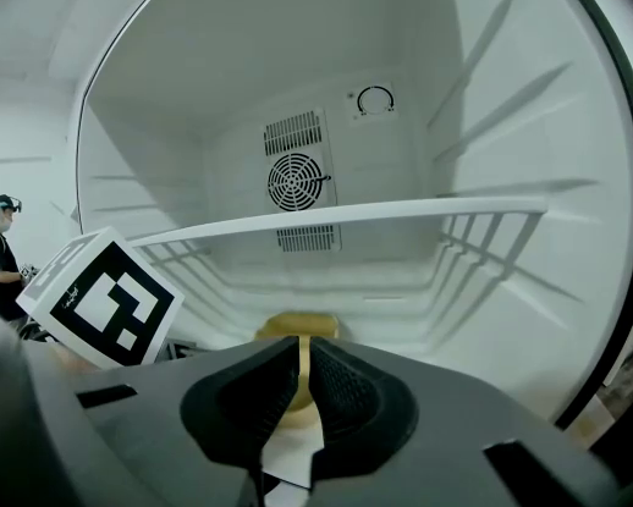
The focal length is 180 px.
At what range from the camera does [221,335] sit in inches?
12.45

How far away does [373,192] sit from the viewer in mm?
229

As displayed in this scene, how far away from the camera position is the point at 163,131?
19.8 cm

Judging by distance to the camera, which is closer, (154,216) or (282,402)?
(282,402)

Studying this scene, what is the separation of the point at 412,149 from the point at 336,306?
0.808 feet

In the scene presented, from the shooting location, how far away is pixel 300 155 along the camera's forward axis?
0.782 feet

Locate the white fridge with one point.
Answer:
[194, 87]

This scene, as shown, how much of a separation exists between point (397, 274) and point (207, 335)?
0.333 metres

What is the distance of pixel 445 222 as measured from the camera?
0.172 metres

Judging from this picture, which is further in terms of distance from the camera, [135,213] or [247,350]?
[135,213]

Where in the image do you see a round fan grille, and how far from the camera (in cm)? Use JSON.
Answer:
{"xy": [296, 181], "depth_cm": 24.4}

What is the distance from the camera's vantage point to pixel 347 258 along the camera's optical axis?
26.4cm

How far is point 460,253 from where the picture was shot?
0.474 feet

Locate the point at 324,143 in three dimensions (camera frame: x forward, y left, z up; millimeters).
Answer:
(229, -12, 150)

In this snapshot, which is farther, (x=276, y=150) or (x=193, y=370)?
(x=276, y=150)

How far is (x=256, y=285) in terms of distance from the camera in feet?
1.058

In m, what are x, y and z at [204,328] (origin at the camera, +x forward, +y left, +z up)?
(0.284, 0.197, -0.135)

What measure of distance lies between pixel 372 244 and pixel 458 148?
155 millimetres

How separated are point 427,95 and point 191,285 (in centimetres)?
41.1
